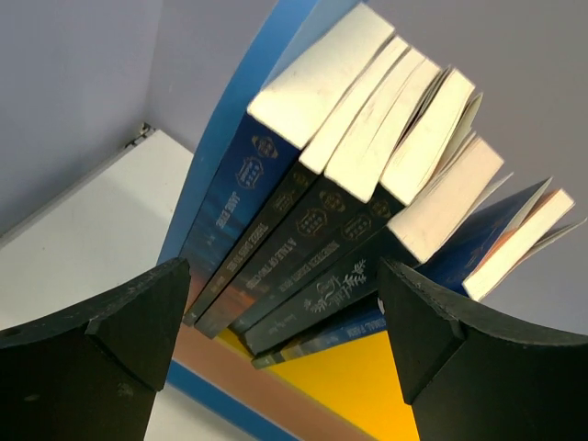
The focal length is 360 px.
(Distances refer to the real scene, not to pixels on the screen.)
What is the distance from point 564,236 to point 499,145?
0.592 ft

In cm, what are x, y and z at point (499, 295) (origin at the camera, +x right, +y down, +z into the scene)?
(36.4, 12.5, 64.0)

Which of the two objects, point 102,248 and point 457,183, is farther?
point 102,248

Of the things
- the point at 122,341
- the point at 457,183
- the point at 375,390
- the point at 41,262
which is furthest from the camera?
the point at 41,262

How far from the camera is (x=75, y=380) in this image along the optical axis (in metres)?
0.075

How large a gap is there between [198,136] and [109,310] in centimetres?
62.2

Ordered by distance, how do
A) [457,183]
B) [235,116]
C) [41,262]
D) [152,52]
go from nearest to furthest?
[235,116] → [457,183] → [41,262] → [152,52]

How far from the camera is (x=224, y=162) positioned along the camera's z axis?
147 mm

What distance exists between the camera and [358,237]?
0.510ft

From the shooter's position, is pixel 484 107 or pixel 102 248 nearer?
pixel 484 107

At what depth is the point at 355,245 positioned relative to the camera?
0.522 feet

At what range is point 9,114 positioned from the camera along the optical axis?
1.288ft

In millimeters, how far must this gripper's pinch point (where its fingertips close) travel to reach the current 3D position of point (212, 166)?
51

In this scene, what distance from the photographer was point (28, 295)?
18.23 inches

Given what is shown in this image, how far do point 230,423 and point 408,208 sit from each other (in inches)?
18.63

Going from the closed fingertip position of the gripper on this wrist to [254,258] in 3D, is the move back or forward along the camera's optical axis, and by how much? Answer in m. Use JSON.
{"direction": "forward", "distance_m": 0.031}

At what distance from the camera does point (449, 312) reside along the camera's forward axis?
0.087 metres

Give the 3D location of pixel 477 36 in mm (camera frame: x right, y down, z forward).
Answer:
(200, -209, 393)

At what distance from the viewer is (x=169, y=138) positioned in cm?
69.4

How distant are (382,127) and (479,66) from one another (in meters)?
0.344

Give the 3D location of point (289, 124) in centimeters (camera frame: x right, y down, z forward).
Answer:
(-0.2, -3.6, 12.9)

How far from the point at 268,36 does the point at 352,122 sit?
45mm

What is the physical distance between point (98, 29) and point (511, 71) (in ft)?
1.599

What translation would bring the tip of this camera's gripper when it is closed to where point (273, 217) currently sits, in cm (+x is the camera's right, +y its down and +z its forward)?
(-0.4, -2.0, 0.2)

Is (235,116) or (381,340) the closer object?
(235,116)

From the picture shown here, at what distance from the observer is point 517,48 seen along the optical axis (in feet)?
1.268

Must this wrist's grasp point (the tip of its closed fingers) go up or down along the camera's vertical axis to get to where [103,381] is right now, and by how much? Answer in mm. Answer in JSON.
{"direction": "down", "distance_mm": 21}
